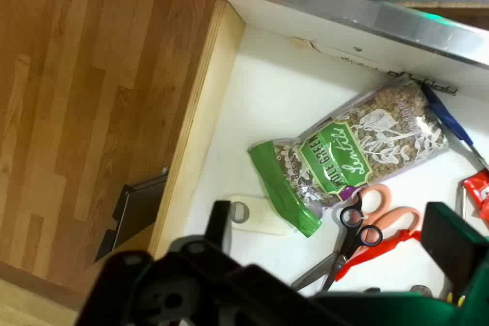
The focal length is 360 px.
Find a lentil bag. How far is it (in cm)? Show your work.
Position in the image: (347, 151)
Endpoints: (269, 197), (434, 114)
Apparent size = √((434 − 269)² + (197 − 114)²) = 185 px
Real size ≈ 21.1 cm
Depth = focal length × real size ÷ apparent size = 360 × 21.1 ÷ 185 = 41.1 cm
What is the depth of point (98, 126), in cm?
136.0
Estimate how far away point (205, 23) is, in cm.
122.2
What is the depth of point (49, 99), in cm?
137.3
